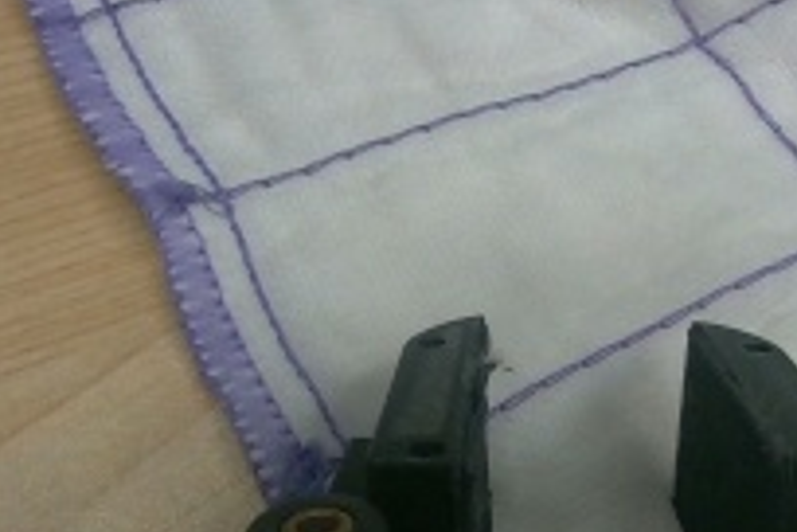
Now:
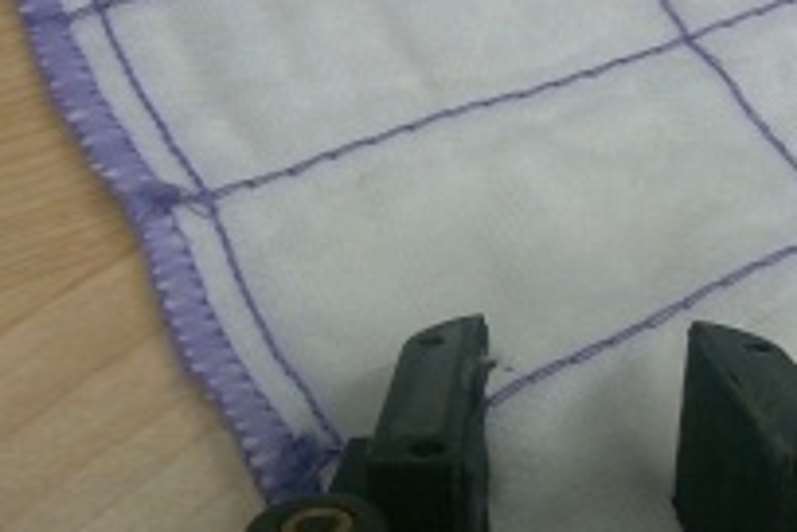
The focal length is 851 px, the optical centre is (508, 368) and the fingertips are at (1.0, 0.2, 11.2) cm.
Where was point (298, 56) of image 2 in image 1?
[311, 59]
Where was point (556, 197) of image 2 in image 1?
[570, 199]
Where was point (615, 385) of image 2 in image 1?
[625, 387]
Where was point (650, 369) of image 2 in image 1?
[662, 371]
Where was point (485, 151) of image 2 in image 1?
[499, 153]
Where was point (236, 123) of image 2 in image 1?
[250, 123]
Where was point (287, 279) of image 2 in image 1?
[301, 280]
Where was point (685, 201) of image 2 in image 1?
[698, 204]
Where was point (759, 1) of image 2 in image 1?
out of view
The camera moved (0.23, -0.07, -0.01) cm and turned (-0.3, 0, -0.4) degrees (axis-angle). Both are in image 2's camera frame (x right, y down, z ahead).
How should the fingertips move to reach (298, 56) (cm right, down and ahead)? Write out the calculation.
Match in image 1: (311, 59)
Lens distortion: small, but the point shifts too little to triangulate reliably
Estimated depth: about 14.2 cm
Right of the camera = (x - centre x) * depth / focal length = (298 - 508) * 14.2 / 851 = -3.5 cm
Down from the camera = (y - centre y) * depth / focal length = (56 - 368) * 14.2 / 851 = -5.2 cm
Offset = (right, down, depth) - fingertips = (-3.5, -5.2, 14.2) - (1.0, 0.2, 11.2) = (-4.5, -5.4, 3.0) cm
Would the fingertips close on that exact spot? no
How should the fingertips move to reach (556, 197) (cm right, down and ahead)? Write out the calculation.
Match in image 1: (570, 199)
Lens distortion: small
Corrected for the turn = (570, 199) rotated by (0.3, 0, 0.4) degrees = (571, 195)
Shift in x = 571 - 556 = 15 px
Pixels from centre = 571 - 508 = 63 px
Depth = (focal length * move right - pixels from centre * move ahead) / shift = (851 * 0.23 - 63 * (-0.01)) / 15 = (195.73 - (-0.63)) / 15 = 196.36 / 15 = 13.1 cm
Right of the camera = (x - centre x) * depth / focal length = (556 - 508) * 13.1 / 851 = 0.7 cm
Down from the camera = (y - centre y) * depth / focal length = (197 - 368) * 13.1 / 851 = -2.6 cm
Offset = (right, down, depth) - fingertips = (0.7, -2.6, 13.1) - (1.0, 0.2, 11.2) = (-0.3, -2.8, 1.9) cm
Would the fingertips close on that exact spot? no
